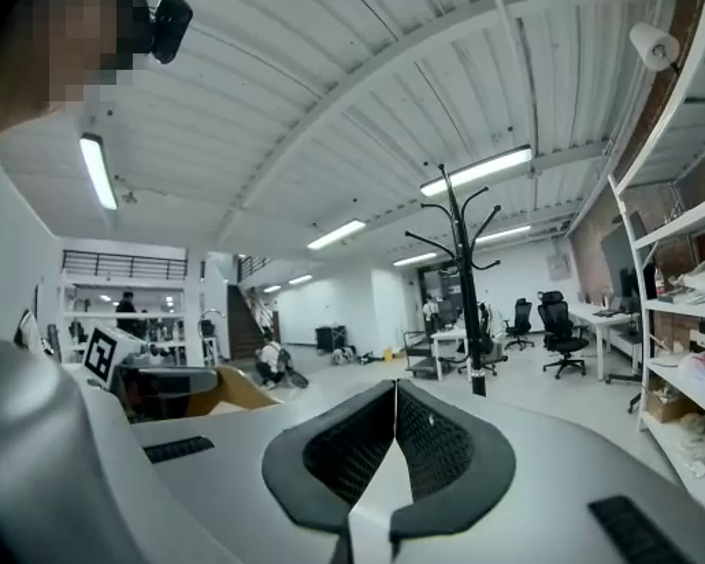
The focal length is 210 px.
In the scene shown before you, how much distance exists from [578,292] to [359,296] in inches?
214.27

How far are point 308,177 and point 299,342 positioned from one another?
15.713 ft

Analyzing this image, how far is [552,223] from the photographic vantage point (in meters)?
3.237

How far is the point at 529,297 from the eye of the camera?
3.916 meters

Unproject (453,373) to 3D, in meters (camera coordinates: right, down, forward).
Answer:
(1.703, 1.598, 3.109)

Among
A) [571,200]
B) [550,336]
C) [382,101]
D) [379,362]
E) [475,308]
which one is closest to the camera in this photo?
[475,308]

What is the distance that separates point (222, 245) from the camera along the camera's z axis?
3.767 metres

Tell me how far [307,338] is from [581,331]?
609.7cm

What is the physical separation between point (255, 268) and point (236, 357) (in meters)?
2.459

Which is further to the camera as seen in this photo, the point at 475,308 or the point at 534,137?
the point at 534,137

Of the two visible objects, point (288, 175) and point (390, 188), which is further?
point (390, 188)

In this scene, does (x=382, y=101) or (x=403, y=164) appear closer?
(x=382, y=101)

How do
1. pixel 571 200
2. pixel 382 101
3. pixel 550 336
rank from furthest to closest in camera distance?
1. pixel 571 200
2. pixel 550 336
3. pixel 382 101

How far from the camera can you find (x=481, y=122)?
143.4cm

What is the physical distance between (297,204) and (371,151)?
4.729 ft

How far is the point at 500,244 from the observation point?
4.346 meters

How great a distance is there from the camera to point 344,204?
3.076 metres

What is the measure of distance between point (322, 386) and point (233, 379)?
12.589 ft

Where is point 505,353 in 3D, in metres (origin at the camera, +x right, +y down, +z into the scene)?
(3.113, 1.524, 3.409)

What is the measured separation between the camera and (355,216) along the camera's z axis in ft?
11.505

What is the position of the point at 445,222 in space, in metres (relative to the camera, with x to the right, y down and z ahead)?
(1.910, -1.262, 3.919)

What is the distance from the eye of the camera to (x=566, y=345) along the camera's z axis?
1.748 m

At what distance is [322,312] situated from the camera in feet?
18.561
